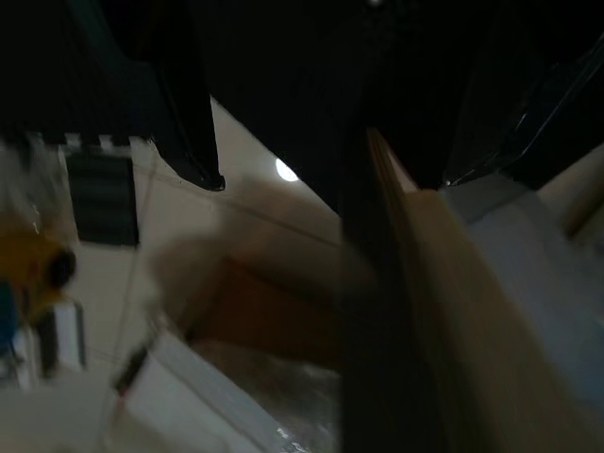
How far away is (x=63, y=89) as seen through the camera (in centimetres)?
56.3

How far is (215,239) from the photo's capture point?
84.6 cm

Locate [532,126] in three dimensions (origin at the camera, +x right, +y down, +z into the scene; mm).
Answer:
(48, -22, 77)

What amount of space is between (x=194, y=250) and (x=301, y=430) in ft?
1.579

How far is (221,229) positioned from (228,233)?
0.73 inches

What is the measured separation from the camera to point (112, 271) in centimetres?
89.0

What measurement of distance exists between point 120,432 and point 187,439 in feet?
0.333

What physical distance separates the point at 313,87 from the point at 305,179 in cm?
18.1

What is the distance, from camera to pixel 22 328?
0.787m

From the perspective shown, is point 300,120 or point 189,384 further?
point 300,120

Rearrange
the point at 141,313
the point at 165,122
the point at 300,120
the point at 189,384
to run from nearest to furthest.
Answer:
1. the point at 165,122
2. the point at 189,384
3. the point at 300,120
4. the point at 141,313

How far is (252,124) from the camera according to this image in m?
0.714

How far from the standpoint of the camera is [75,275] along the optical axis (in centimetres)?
89.5

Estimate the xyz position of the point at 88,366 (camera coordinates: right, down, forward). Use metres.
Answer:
(-0.589, 0.368, 1.024)

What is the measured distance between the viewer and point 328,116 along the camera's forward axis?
694 mm

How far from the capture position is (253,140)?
0.730 meters

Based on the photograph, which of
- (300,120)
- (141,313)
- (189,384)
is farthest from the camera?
(141,313)

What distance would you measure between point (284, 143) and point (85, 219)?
0.472 m

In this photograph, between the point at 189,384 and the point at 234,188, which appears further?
the point at 234,188

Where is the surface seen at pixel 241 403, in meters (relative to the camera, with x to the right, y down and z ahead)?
(-0.083, 0.231, 0.507)

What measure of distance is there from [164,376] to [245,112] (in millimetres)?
473

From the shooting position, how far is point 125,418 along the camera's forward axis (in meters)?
0.548
